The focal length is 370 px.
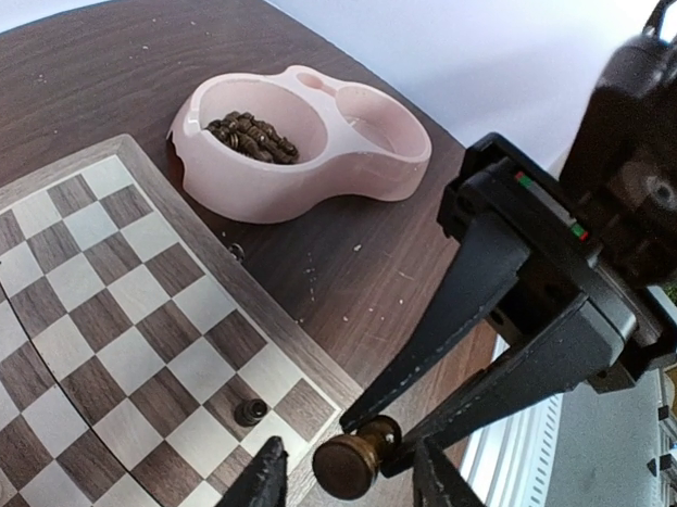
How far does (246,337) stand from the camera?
0.725 feet

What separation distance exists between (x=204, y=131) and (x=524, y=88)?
0.53m

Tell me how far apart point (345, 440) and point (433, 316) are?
0.137ft

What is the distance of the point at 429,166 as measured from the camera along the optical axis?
19.46 inches

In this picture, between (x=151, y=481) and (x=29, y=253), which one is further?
(x=29, y=253)

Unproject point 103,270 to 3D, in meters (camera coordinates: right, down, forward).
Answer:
(-0.147, 0.010, 0.196)

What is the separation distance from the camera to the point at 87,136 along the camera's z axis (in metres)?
0.27

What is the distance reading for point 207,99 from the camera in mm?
297

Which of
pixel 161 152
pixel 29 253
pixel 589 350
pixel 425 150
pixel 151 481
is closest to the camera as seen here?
pixel 589 350

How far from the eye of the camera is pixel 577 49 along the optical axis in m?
0.44

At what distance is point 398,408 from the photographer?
0.880 feet

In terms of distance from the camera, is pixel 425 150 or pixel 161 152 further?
pixel 425 150

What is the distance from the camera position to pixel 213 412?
18.6cm

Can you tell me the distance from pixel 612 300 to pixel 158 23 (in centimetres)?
57.1

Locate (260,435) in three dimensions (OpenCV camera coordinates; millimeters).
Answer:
(-46, 105, 190)

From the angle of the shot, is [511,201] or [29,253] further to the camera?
[29,253]

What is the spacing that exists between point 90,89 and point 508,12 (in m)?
0.60

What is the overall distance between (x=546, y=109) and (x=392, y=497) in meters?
0.61

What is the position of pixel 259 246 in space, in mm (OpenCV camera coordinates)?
(-64, -5, 292)

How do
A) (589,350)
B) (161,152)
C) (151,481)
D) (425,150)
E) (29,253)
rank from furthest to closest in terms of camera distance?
(425,150)
(161,152)
(29,253)
(151,481)
(589,350)

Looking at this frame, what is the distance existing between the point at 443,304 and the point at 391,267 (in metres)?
0.25

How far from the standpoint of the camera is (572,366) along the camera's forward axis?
0.08 metres

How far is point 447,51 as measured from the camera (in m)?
0.56
